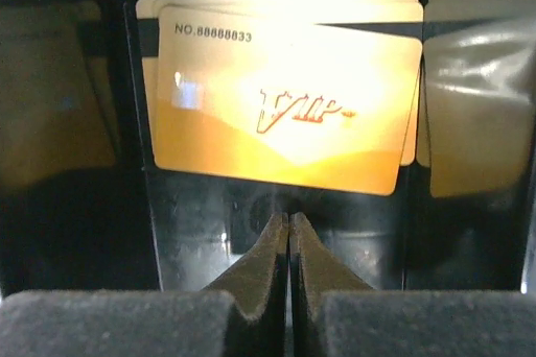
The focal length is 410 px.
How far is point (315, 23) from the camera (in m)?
0.133
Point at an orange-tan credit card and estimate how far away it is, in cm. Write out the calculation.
Position in the image: (265, 99)
Endpoints: (156, 86), (409, 118)
Apparent span = √((409 - 156)² + (118 - 86)²) = 255 px
Real span ≈ 8.7 cm
Distance from the camera = focal length × real span / apparent span = 410 × 8.7 / 255 = 14.0 cm
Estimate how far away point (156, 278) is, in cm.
16.1
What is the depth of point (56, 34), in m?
0.098
